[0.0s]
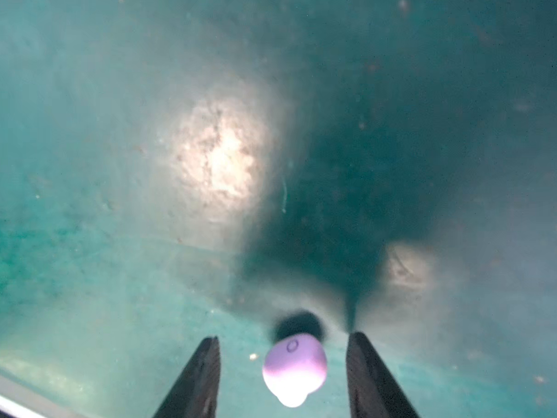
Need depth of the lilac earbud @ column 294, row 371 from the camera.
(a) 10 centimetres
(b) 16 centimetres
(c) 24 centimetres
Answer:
a
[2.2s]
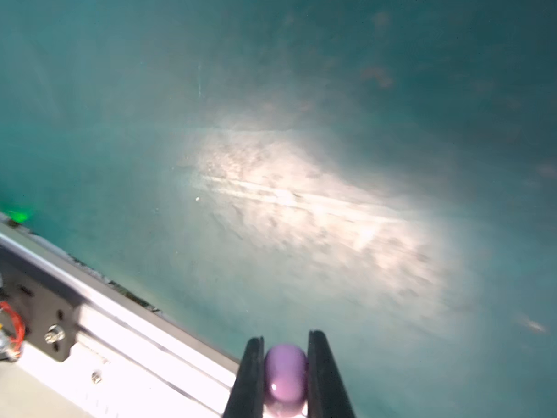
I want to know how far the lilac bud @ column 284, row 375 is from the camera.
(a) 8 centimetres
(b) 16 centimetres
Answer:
a
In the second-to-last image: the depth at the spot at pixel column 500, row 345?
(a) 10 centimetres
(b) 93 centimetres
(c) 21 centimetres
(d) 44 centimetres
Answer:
a
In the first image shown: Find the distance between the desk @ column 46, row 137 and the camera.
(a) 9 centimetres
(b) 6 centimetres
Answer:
a
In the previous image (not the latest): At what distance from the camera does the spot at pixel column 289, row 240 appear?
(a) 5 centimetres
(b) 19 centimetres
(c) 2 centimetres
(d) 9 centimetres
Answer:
d
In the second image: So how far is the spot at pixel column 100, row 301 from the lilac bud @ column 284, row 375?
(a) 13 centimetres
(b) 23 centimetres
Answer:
b
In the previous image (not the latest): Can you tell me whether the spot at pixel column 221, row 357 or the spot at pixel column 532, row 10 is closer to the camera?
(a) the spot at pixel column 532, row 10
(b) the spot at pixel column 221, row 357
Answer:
a
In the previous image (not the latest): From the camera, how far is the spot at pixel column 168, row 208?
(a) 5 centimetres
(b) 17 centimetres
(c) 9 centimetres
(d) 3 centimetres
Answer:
c
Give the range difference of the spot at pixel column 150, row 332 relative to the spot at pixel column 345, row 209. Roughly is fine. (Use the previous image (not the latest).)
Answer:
4 centimetres
